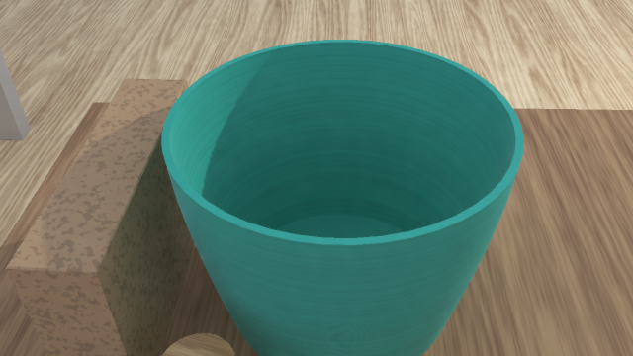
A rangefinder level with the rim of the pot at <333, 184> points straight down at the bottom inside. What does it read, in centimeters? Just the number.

13.5

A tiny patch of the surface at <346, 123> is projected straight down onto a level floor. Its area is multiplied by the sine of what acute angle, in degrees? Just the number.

9

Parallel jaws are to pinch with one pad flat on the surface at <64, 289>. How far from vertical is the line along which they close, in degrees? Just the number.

90

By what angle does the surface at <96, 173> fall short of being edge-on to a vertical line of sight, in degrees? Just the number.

90

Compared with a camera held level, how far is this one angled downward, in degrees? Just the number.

39

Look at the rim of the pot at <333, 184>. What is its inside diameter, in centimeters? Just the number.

18.4

